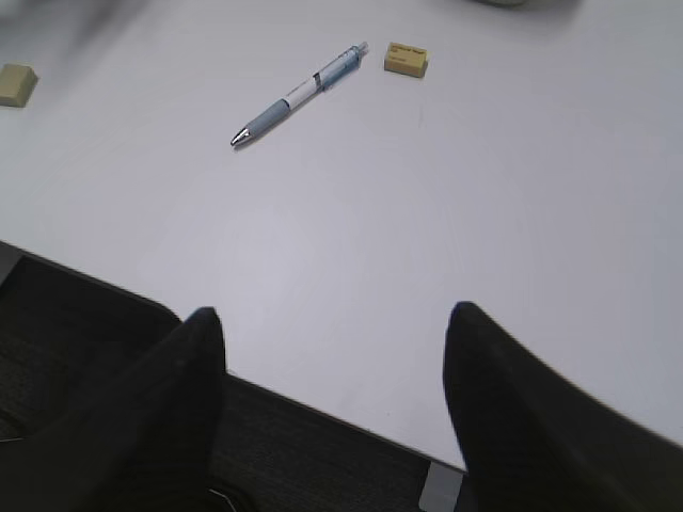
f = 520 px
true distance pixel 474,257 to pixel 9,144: 34.7 centimeters
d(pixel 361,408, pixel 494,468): 22.8 centimeters
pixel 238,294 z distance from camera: 34.1 centimeters
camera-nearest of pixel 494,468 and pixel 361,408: pixel 494,468
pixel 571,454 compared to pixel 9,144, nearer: pixel 571,454
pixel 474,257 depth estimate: 35.8 centimeters
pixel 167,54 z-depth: 43.3 centimeters
